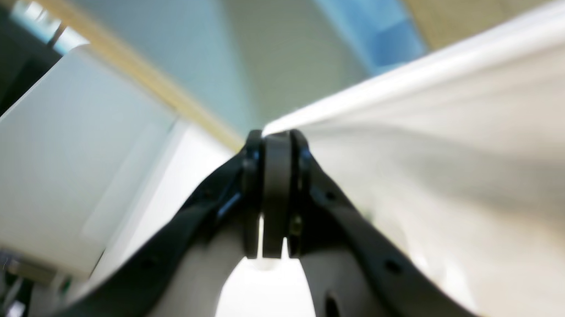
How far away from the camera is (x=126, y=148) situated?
1050mm

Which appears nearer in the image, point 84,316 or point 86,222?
point 84,316

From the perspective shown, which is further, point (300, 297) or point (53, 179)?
point (53, 179)

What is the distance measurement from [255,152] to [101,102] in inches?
43.75

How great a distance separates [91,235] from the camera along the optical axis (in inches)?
36.23

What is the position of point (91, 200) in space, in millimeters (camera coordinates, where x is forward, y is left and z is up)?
(941, 614, -135)

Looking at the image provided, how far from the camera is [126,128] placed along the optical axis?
3.484 feet

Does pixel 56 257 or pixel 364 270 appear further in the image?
pixel 56 257

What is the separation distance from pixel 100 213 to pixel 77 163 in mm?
175

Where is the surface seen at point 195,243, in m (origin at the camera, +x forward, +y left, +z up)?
(0.069, 0.020, -0.020)

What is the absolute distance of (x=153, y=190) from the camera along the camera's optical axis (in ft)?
3.184

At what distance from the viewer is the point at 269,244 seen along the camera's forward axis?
3.98 inches

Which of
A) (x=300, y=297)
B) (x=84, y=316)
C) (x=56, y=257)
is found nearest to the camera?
(x=84, y=316)

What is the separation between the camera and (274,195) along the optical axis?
0.096 meters

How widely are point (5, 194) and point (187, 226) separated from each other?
103.0 centimetres

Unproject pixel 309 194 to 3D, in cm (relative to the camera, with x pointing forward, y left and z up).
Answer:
(9.0, -0.8, -1.1)

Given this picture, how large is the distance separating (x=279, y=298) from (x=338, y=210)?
0.379m

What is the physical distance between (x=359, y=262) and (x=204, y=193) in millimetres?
47

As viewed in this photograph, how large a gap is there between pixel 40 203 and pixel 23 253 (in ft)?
0.461

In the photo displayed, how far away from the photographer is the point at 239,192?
0.093 metres

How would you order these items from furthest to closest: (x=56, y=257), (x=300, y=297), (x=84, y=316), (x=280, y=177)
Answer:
(x=56, y=257), (x=300, y=297), (x=280, y=177), (x=84, y=316)

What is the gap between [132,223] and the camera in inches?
36.23

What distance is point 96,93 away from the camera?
1003 millimetres
